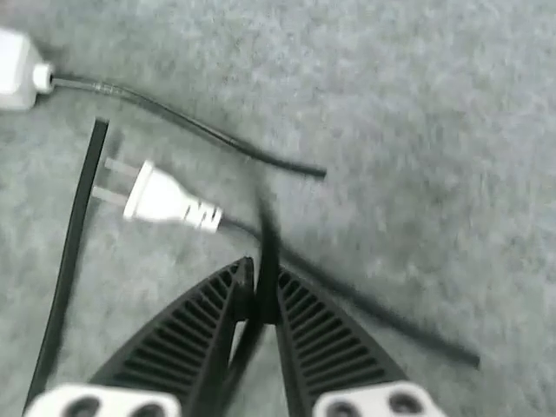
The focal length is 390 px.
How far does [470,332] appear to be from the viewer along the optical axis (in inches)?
7.01

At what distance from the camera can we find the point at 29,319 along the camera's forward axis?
155 mm

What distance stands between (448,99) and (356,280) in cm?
11.1

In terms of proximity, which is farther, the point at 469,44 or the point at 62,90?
the point at 469,44

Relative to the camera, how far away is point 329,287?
174 mm

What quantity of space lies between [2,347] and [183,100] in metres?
0.128

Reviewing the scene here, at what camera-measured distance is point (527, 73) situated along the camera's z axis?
0.730ft

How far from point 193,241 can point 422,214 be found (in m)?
0.109

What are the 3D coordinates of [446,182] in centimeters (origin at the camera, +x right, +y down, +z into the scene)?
(8.0, -1.3, 19.6)

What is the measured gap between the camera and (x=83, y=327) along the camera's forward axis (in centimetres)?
15.7

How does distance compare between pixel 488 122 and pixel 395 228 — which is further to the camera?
pixel 488 122

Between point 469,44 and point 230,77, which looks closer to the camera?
point 230,77

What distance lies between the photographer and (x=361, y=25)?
8.48 inches

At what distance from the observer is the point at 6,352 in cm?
15.1

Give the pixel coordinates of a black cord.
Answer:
(265, 234)

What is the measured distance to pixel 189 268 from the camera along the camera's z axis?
0.169 metres

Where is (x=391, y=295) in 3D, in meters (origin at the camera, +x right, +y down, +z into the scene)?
(0.047, 0.039, 0.178)
